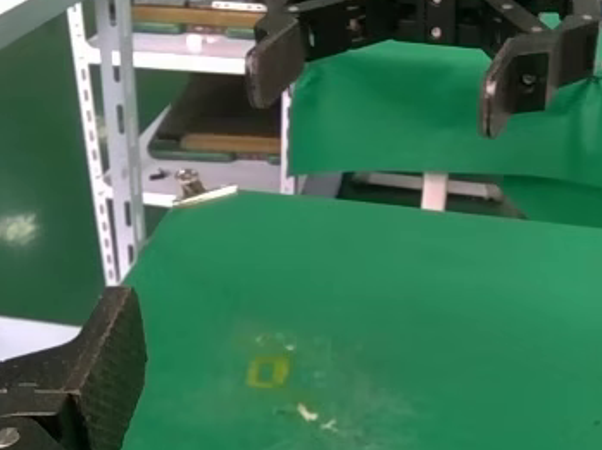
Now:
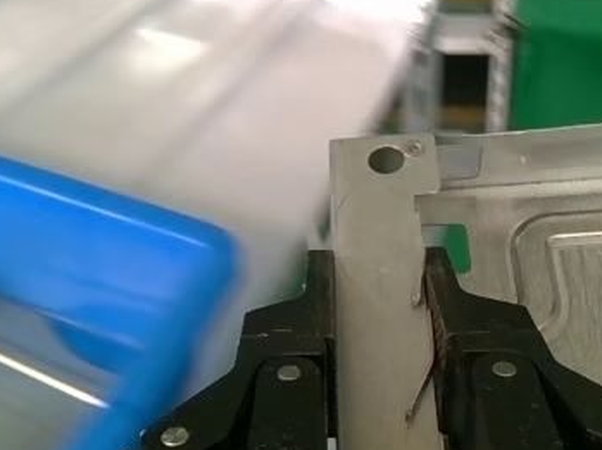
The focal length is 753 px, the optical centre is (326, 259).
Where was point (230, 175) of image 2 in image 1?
out of view
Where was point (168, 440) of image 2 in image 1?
on the gripper
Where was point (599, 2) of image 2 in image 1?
hidden
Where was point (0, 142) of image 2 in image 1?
out of view
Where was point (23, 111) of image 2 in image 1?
out of view
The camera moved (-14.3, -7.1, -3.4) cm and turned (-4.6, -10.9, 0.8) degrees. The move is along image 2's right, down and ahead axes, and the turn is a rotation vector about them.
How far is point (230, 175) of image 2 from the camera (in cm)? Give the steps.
Match in image 1: out of view, so can't triangulate
Depth ≈ 42.4 cm
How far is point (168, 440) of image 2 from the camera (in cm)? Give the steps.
Match in image 1: it moves with the camera, so can't triangulate
Depth ≈ 10.7 cm
